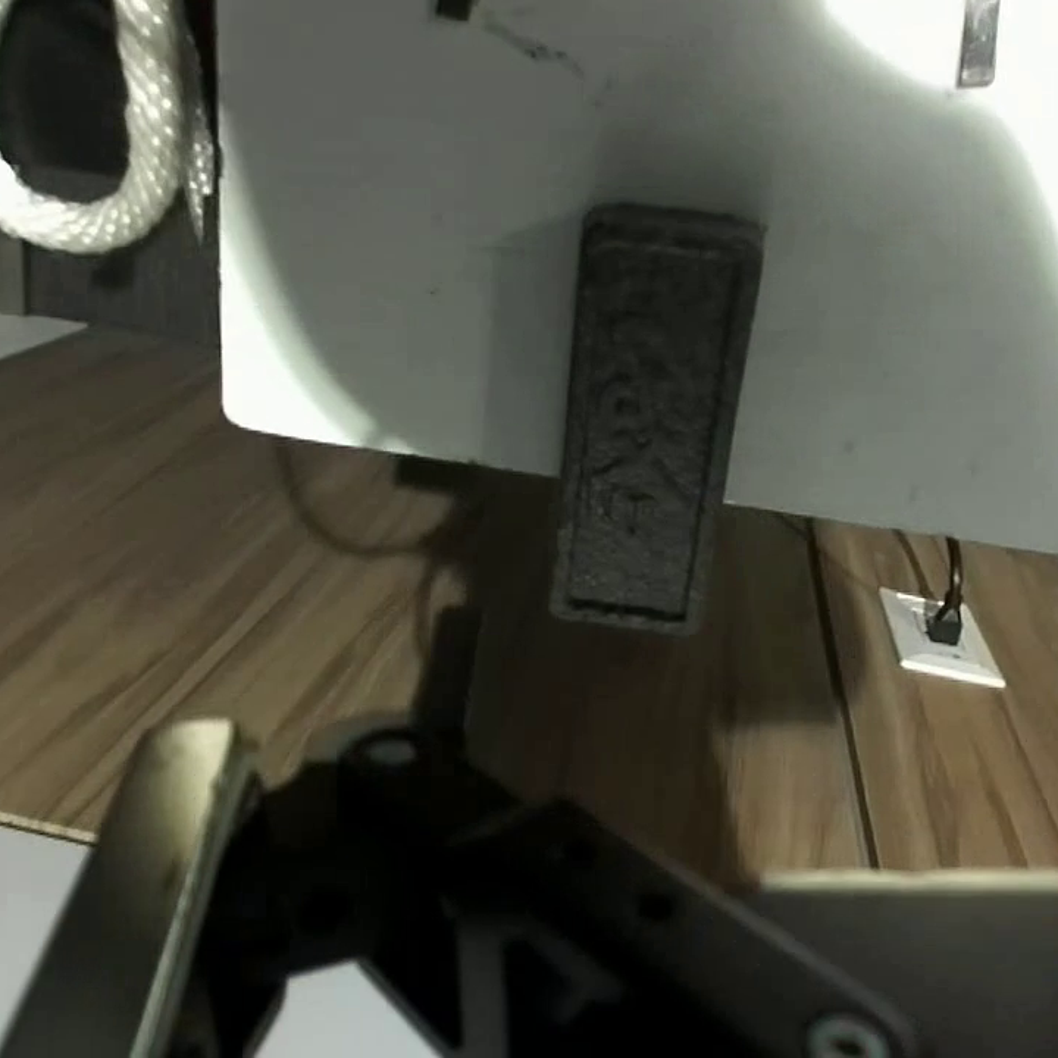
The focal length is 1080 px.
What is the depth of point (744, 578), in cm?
98.1
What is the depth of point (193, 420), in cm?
110.3
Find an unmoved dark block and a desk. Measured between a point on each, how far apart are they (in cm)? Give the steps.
Unmoved dark block: pixel (656, 418), depth ≈ 32.4 cm
Desk: pixel (902, 368), depth ≈ 32.4 cm
Gap in the image plane ≈ 7.6 cm
Depth gap = 32.4 - 32.4 = 0.0 cm
Total distance = √(gap in the image plane² + depth gap²) = √(7.6² + 0.0²) = 7.6 cm
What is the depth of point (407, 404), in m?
0.348
